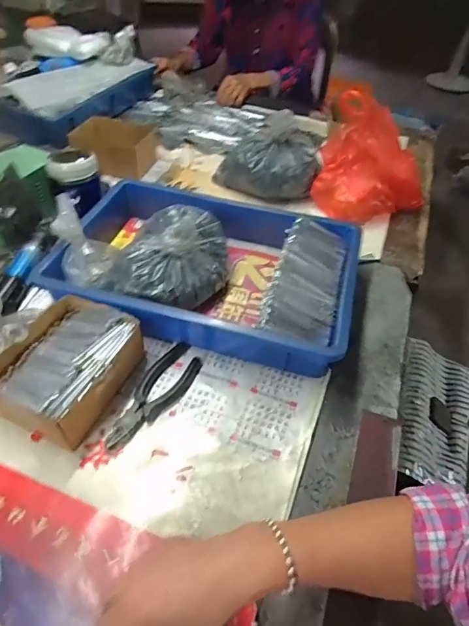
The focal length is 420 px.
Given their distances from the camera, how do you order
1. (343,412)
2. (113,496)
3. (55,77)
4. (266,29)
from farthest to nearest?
1. (266,29)
2. (55,77)
3. (343,412)
4. (113,496)

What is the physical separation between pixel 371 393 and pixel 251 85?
2.994 ft

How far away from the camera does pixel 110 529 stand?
43.2 cm

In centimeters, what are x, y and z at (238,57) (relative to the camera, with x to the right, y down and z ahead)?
(1.1, -77.2, 126.0)

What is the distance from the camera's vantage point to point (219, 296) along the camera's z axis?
25.82 inches

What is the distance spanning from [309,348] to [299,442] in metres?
0.112

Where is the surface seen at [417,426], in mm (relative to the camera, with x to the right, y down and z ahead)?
(473, 294, 1081)

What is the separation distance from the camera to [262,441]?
0.502 m

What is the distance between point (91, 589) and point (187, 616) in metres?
0.132

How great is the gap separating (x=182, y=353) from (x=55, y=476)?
214 millimetres

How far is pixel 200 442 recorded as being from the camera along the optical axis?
0.498m

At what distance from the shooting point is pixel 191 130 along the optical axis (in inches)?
38.98

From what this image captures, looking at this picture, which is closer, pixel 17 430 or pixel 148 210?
pixel 17 430

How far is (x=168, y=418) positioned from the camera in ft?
1.694

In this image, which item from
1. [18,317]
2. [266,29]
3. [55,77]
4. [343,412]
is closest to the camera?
[343,412]

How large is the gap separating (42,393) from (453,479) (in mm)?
1001

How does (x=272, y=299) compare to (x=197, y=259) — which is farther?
(x=197, y=259)

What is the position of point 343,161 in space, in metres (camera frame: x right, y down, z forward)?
(0.204, -0.284, 0.781)

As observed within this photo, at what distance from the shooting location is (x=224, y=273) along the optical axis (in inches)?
25.65

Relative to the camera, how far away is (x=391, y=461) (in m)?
0.486

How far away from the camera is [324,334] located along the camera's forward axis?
0.543 metres

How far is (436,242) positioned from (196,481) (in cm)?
141.7

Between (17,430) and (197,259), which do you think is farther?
(197,259)
